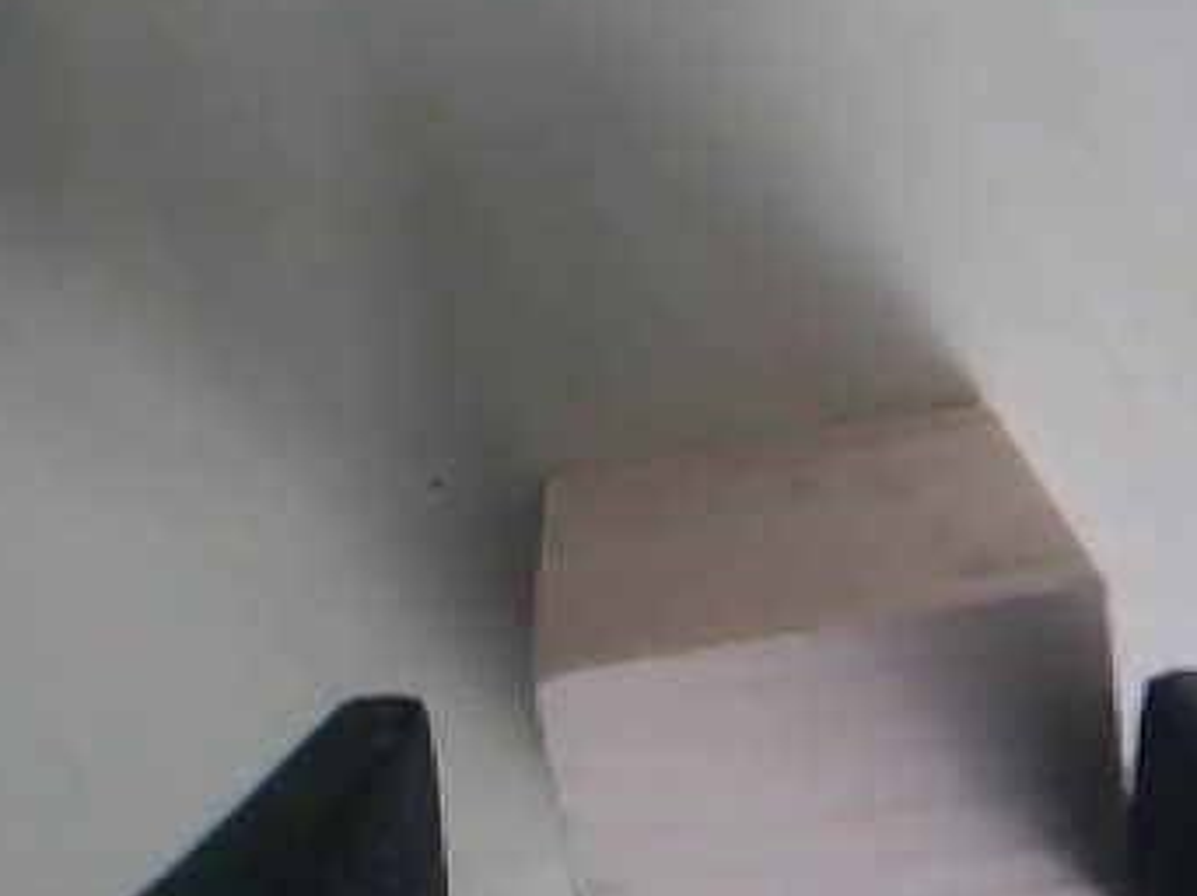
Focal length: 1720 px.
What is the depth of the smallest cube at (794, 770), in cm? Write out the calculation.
True size ≈ 3.9 cm
Endpoints: (561, 809), (1114, 717)
Size in pixels = sqrt((1114 - 561)^2 + (809 - 717)^2) = 561 px
Distance from the camera = focal length * true size / size in pixels = 1720 * 3.9 / 561 = 12.0 cm
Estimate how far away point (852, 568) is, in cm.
12.5
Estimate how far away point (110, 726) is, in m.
0.156
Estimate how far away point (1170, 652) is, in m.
0.164
